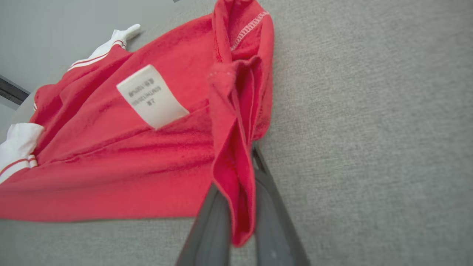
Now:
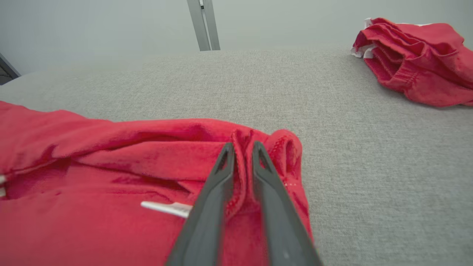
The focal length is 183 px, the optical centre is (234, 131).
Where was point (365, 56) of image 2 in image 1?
out of view
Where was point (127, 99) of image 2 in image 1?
hidden
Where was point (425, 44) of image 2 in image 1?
out of view
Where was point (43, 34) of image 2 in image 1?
[37, 50]
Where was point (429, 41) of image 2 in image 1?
out of view
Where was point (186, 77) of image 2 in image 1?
[164, 23]
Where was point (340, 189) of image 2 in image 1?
[307, 44]
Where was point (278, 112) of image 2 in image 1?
hidden
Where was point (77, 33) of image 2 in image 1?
[65, 37]
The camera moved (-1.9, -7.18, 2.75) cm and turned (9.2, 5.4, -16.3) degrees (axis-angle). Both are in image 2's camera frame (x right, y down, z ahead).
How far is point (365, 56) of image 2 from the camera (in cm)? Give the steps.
In image 1: out of view, so can't triangulate
Estimated depth ~ 25.1 cm
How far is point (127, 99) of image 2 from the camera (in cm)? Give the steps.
In image 1: hidden, so can't triangulate
Estimated depth ~ 24.5 cm
